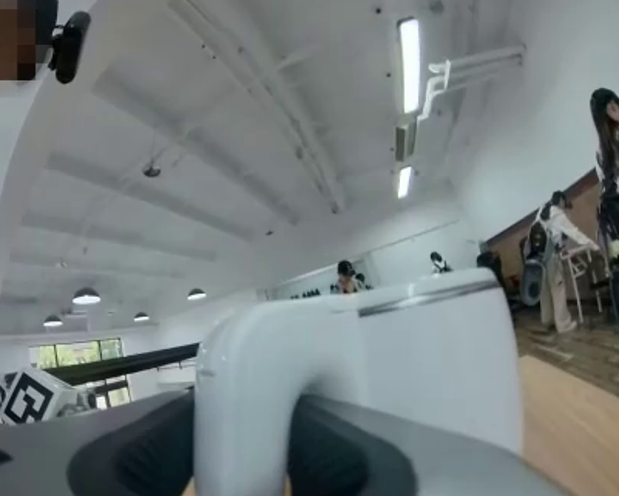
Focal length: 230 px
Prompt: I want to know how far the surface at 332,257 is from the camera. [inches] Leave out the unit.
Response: 253.8

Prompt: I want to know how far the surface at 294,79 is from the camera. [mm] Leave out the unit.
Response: 2593

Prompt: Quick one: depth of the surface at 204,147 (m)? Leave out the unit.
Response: 3.168

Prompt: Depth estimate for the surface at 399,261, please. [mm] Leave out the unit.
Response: 5947

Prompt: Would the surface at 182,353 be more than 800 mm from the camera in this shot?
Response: yes

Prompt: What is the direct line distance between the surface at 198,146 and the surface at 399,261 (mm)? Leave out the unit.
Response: 5139

